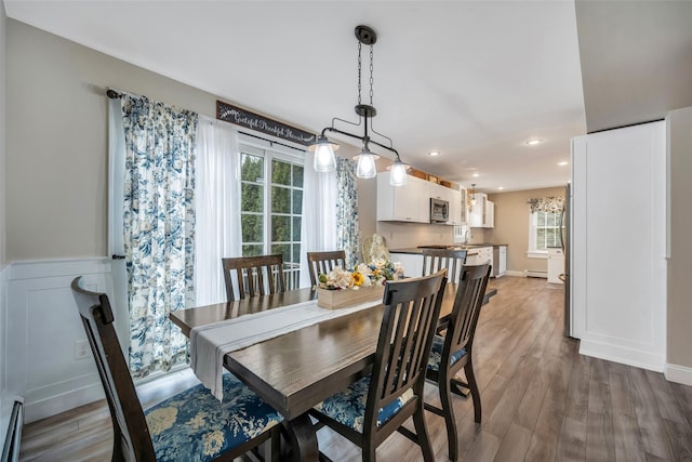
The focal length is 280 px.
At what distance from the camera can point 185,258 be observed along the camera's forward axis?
231cm

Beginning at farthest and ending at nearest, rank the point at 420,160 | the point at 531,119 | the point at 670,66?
the point at 420,160 → the point at 531,119 → the point at 670,66

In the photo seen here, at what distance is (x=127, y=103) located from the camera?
6.66ft

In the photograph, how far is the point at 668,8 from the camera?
1.38 m

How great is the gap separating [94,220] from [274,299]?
1420mm

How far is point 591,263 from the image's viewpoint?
9.48 feet

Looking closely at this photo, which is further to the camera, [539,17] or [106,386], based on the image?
[539,17]

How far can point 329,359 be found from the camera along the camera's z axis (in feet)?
3.53

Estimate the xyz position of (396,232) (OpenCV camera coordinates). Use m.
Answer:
(0.88, 0.02, 4.89)

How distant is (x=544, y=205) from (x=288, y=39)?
7.98 metres

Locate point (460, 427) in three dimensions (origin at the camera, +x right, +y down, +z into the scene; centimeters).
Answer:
(73, 125, 177)

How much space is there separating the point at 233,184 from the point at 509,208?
7987 millimetres

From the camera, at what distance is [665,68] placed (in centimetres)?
185

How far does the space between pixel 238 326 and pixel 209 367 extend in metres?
0.25

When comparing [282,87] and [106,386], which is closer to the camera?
[106,386]

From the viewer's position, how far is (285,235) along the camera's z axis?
328 centimetres

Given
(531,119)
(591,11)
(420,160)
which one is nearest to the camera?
(591,11)

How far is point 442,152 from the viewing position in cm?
430

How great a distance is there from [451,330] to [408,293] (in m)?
0.63

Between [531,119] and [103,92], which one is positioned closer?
[103,92]

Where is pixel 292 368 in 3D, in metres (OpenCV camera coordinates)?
(-0.19, 0.50, 1.01)

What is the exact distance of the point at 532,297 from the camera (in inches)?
207

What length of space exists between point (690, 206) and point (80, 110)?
471 centimetres
